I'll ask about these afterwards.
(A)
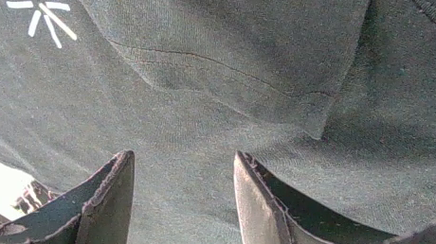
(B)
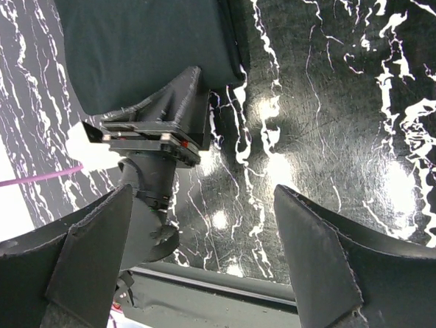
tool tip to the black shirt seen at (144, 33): 269mm
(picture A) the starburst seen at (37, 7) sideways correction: left: 81mm
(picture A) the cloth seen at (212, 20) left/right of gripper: right
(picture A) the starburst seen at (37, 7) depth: 205mm
